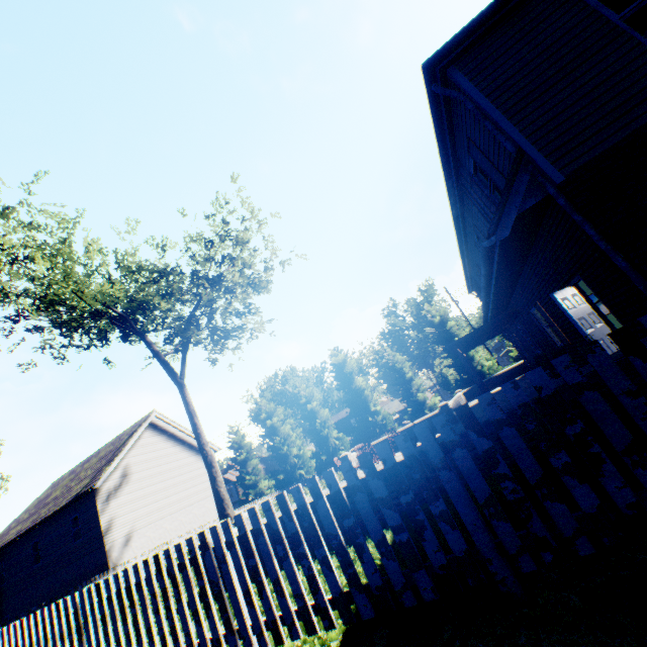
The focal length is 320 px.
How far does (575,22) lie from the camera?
5.51 metres

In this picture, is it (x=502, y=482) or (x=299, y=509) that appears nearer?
(x=502, y=482)

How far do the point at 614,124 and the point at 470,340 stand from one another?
13.1 meters

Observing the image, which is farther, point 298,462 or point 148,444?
point 298,462

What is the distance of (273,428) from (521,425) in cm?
3487

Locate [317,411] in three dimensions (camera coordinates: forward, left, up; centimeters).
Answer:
(3575, 61, -978)

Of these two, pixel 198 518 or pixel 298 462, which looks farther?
pixel 298 462

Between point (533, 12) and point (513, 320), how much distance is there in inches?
531

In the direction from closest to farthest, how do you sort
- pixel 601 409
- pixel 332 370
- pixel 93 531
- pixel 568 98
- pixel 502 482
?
pixel 601 409
pixel 502 482
pixel 568 98
pixel 93 531
pixel 332 370

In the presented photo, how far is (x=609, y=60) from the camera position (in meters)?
5.23

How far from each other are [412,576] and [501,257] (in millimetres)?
6020

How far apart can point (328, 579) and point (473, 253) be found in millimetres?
15384

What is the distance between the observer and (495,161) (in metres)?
6.95

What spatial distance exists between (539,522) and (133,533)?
25894 millimetres

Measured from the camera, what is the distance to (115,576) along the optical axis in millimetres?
4242

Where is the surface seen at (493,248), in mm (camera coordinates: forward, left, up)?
(5867, -3089, 1366)

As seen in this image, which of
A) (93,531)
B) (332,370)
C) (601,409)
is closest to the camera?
(601,409)

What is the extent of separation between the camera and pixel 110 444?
26.9m

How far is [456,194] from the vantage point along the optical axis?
10898 mm

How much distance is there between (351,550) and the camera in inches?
200

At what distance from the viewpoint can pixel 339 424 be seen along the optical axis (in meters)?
63.2

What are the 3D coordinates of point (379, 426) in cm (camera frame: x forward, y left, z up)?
(3173, -550, -1007)

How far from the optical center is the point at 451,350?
57.5ft
